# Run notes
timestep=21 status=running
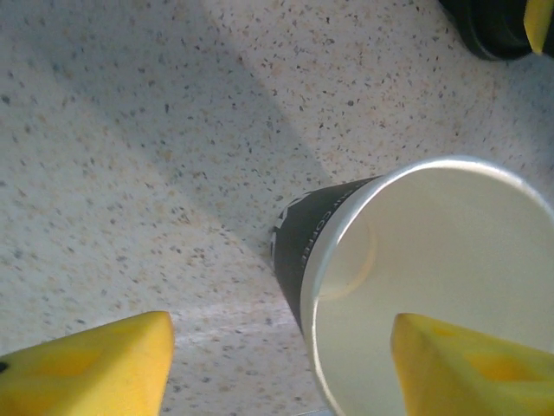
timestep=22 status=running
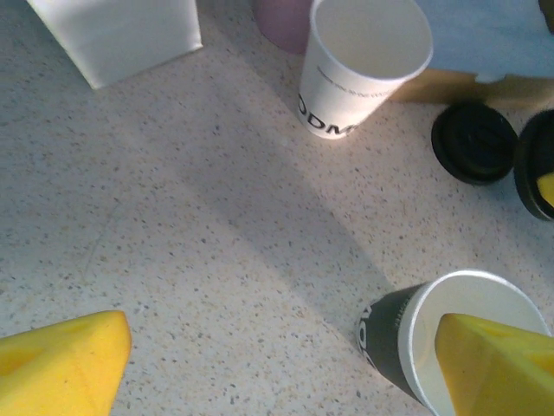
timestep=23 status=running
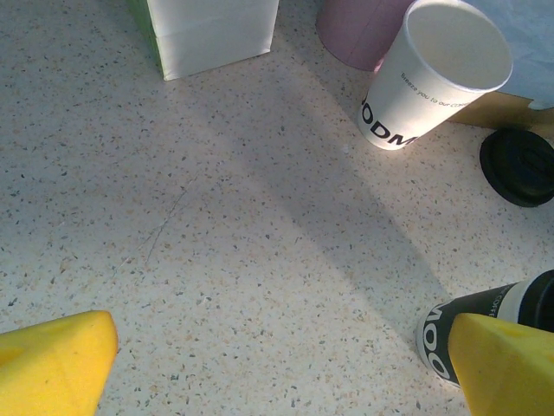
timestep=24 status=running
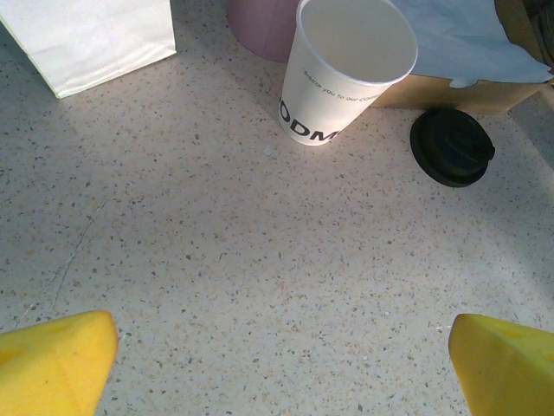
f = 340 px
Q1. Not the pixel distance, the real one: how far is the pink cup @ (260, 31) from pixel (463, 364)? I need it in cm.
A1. Approx. 31.0 cm

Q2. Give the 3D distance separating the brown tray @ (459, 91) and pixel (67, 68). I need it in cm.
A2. Approx. 35.1 cm

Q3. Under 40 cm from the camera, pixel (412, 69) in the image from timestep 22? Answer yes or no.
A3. Yes

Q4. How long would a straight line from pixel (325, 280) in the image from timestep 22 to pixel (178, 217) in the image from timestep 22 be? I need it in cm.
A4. Approx. 13.5 cm

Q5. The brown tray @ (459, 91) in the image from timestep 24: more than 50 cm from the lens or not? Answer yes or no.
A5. No

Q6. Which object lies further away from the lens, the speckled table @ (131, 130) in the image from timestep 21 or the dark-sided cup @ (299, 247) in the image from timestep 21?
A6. The speckled table

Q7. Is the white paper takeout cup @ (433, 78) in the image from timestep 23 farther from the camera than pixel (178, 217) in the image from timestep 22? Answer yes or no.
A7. No

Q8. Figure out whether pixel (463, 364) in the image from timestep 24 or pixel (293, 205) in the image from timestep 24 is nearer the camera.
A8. Pixel (463, 364) in the image from timestep 24

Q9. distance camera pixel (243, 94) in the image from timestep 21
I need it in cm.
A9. Approx. 18.4 cm

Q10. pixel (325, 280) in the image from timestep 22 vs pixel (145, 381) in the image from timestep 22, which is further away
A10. Pixel (325, 280) in the image from timestep 22

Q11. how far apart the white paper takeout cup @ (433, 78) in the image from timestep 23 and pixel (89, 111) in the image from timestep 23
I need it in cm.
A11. Approx. 27.1 cm

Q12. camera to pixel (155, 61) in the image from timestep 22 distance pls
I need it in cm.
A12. Approx. 31.1 cm

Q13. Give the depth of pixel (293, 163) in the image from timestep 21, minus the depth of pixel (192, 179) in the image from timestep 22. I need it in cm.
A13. -10.0 cm

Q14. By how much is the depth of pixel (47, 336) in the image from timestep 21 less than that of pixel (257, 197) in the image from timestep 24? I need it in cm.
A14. 12.0 cm

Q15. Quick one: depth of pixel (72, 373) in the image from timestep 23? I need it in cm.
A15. Approx. 7.6 cm

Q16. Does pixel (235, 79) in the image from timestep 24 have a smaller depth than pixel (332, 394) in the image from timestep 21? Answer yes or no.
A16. No

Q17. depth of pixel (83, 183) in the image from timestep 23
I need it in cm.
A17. Approx. 26.2 cm

